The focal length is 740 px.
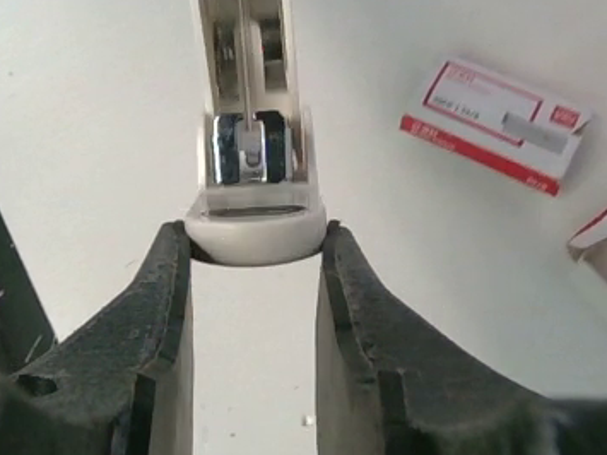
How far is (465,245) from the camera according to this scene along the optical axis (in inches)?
11.68

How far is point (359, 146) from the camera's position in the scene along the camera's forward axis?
1.034 ft

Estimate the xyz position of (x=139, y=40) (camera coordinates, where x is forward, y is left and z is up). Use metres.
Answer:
(0.344, 0.079, 0.090)

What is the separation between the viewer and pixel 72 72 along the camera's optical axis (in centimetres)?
34.2

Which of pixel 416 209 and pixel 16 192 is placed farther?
pixel 16 192

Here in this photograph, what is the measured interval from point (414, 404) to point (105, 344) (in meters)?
0.039

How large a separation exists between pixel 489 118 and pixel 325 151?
2.72 inches

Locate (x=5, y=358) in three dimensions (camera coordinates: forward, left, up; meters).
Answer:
(0.306, 0.124, -0.054)

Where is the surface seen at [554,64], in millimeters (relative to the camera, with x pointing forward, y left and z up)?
(321, -110, 72)

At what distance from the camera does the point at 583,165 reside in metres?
0.303

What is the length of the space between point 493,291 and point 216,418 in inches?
4.57

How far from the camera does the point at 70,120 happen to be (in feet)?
1.093

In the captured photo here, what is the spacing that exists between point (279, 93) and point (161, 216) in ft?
0.580

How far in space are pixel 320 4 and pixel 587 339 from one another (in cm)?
18.6

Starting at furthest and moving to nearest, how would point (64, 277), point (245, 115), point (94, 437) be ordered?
point (64, 277)
point (245, 115)
point (94, 437)

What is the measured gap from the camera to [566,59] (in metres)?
0.321

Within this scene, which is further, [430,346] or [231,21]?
[231,21]

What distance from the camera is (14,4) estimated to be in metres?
0.359

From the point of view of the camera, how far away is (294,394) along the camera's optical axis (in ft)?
0.931

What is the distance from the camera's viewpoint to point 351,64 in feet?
1.080

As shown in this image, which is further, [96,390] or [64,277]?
[64,277]

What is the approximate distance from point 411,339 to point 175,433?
0.032m

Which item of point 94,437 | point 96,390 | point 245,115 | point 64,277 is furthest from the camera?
point 64,277
